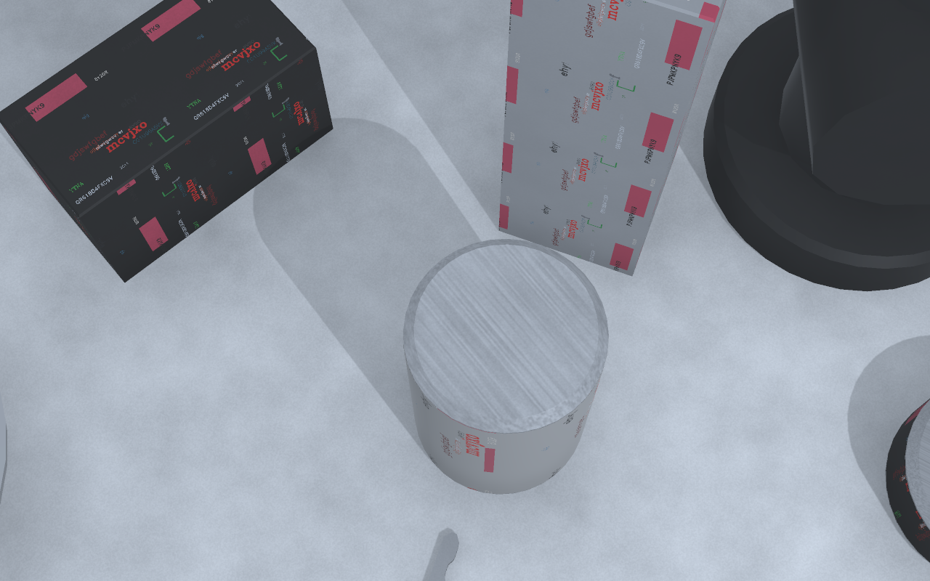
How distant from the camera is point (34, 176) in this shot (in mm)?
593

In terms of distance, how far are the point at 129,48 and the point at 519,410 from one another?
237 mm

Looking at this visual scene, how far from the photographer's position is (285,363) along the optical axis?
559 millimetres

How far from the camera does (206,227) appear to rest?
0.583 meters

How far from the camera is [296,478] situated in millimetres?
540

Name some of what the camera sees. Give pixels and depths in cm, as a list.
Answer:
- can (503,362): 44.4 cm

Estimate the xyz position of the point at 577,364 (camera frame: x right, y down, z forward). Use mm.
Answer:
(40, 26, 443)

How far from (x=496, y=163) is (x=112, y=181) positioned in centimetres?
18.0

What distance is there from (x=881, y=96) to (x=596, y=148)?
0.105m

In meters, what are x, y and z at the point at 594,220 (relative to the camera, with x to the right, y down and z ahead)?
(0.055, -0.030, 0.534)

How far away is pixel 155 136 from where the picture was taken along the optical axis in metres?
0.518

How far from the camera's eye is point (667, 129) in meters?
0.446

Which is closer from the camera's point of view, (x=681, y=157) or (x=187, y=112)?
(x=187, y=112)

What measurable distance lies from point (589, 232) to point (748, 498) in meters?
0.133

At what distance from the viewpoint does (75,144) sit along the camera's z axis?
0.517 meters

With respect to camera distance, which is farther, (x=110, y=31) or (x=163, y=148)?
(x=110, y=31)

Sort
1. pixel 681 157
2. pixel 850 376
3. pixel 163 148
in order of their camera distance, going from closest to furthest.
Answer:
1. pixel 163 148
2. pixel 850 376
3. pixel 681 157

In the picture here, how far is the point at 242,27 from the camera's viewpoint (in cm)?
53.7
